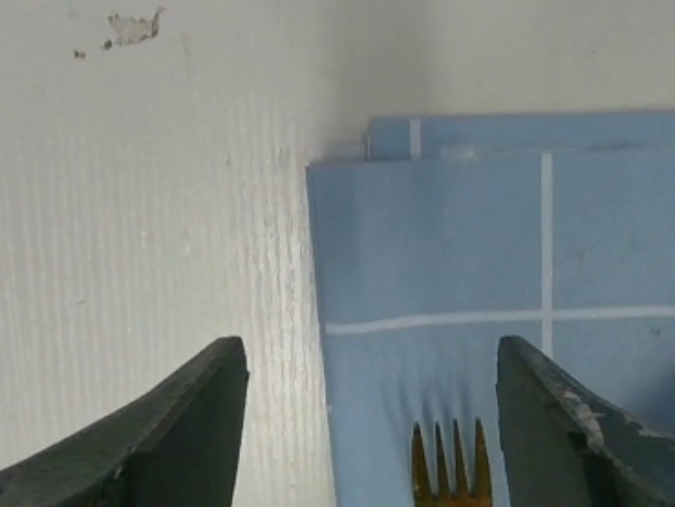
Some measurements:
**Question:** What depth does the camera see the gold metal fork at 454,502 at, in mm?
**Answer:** 215 millimetres.

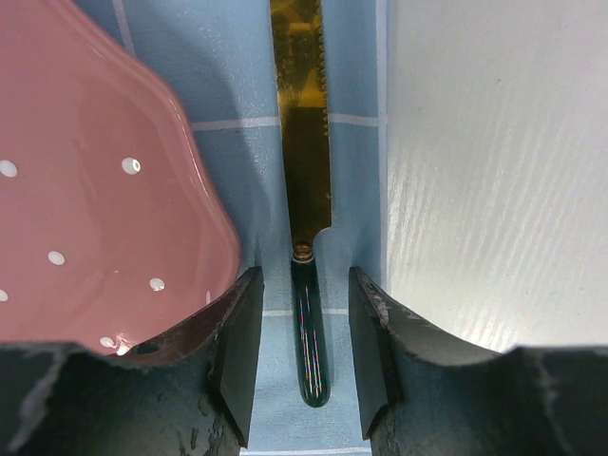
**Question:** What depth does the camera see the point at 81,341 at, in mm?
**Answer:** 162 millimetres.

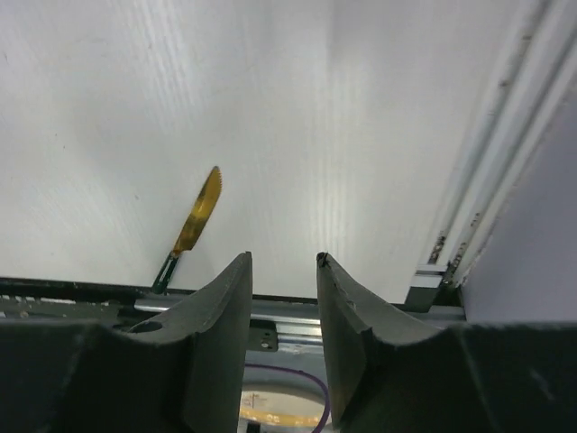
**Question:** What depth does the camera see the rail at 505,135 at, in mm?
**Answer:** 233 millimetres.

